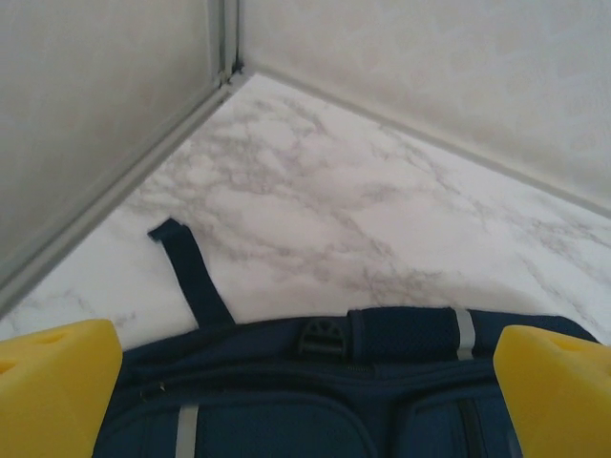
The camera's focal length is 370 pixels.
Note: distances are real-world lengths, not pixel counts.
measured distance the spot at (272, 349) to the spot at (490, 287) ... 0.218 meters
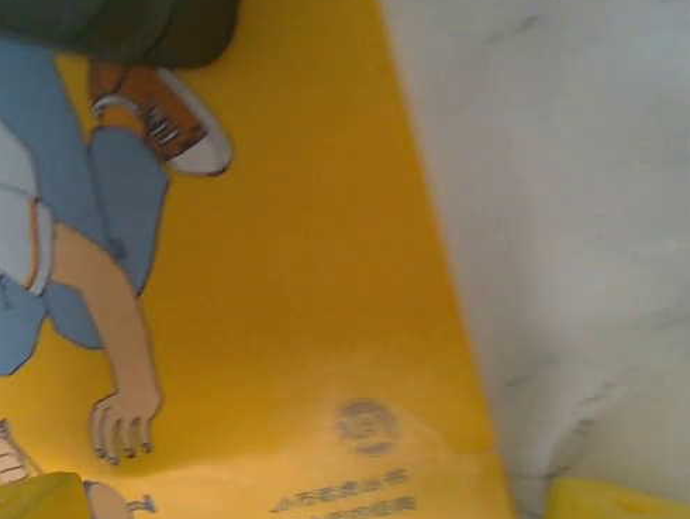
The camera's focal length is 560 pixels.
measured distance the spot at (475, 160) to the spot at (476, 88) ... 0.010 meters
